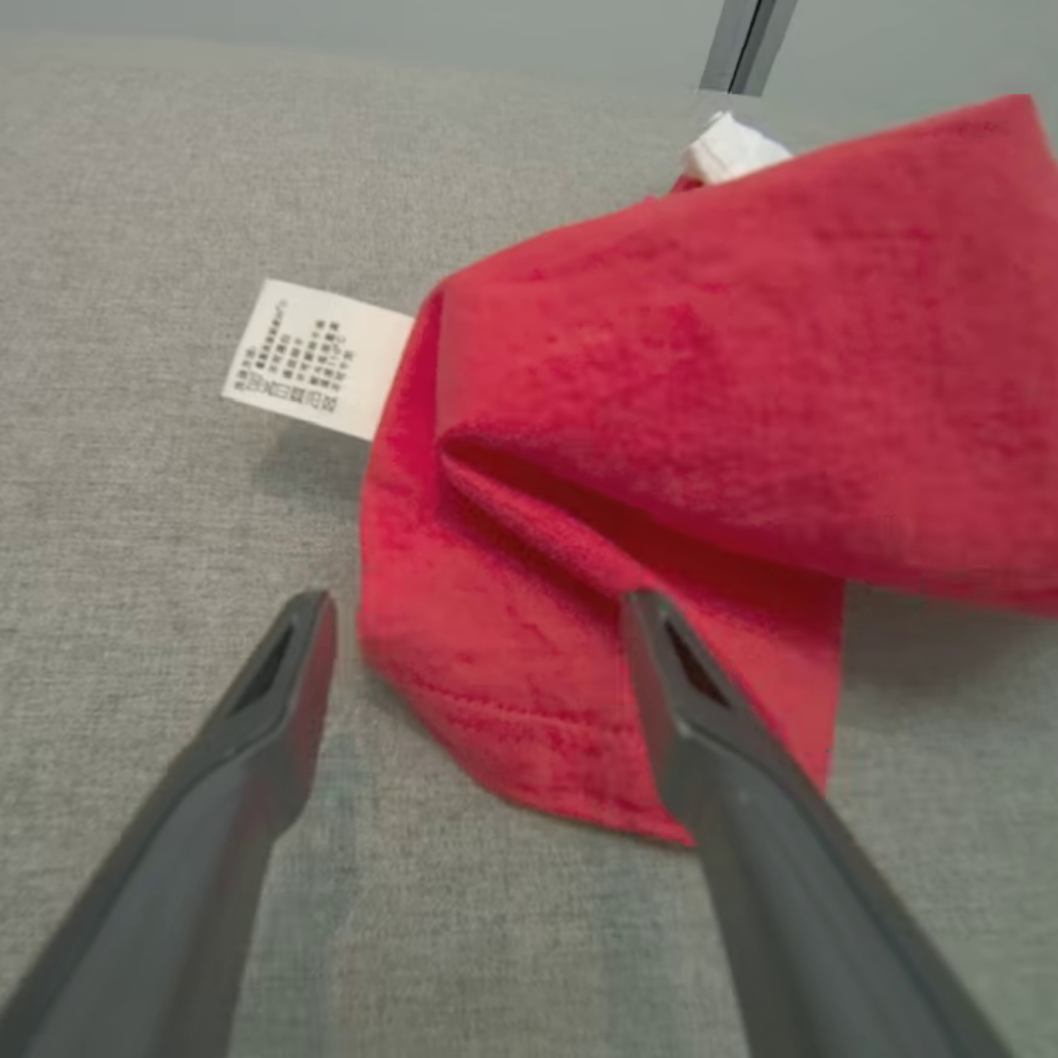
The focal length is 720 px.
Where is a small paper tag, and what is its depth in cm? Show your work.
Position in the image: (324, 343)
Edge pixels: (244, 335), (391, 380)
Apparent size = √((391 - 244)² + (380 - 335)²) = 154 px
Real size ≈ 3.1 cm
Depth = focal length · real size / apparent size = 720 · 3.1 / 154 = 14.5 cm
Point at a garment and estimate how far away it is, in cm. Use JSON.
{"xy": [898, 369], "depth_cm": 10.9}
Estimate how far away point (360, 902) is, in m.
0.121
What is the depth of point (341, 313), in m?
0.141
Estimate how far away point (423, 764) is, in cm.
13.4
